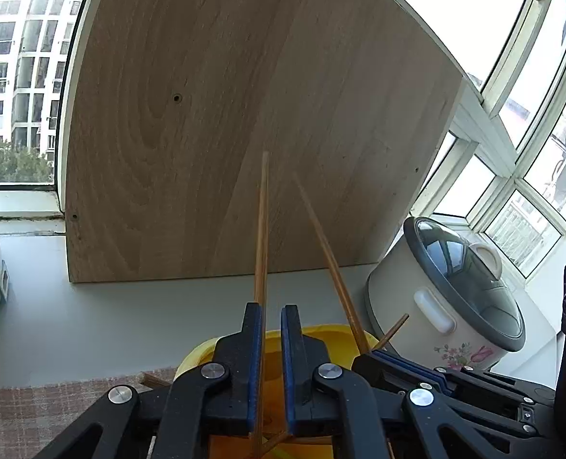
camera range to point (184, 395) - 0.07 meters
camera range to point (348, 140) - 0.36 meters
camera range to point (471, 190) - 1.14 meters
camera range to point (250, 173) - 0.31 meters
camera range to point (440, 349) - 0.31 meters
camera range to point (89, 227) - 0.24 meters
